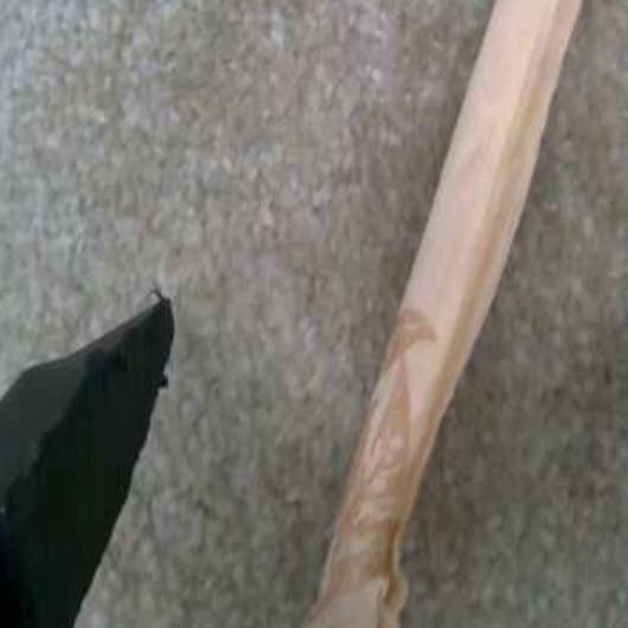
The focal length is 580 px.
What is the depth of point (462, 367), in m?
0.121
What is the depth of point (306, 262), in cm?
12.7
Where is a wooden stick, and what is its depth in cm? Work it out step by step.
Position in the image: (485, 184)
Endpoints: (414, 263), (495, 286)
Size in pixels = sqrt((495 - 414)^2 + (286 - 263)^2) = 84 px
Physical size ≈ 1.6 cm
Depth = focal length * physical size / size in pixels = 580 * 1.6 / 84 = 11.0 cm
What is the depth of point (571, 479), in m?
0.116
